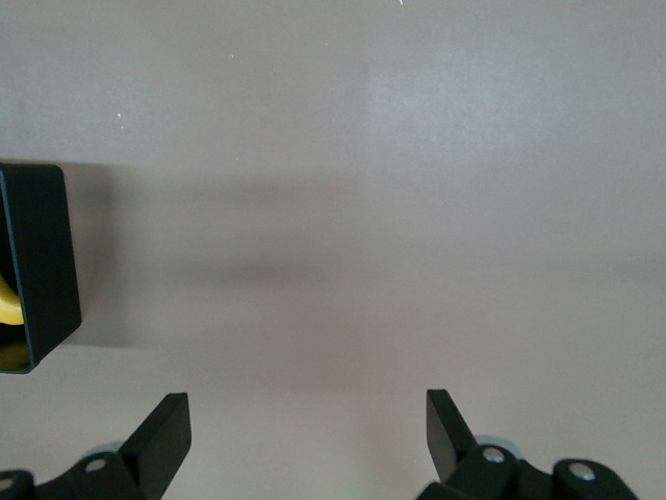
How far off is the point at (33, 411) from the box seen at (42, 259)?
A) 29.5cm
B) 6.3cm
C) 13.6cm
A)
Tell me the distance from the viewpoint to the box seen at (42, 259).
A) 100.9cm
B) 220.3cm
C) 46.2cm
C)
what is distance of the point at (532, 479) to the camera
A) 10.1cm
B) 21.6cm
A)
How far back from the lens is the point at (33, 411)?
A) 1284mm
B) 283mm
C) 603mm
C)
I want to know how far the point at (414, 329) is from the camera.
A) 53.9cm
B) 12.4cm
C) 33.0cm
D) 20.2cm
A)
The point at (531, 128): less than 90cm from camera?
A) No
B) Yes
B)
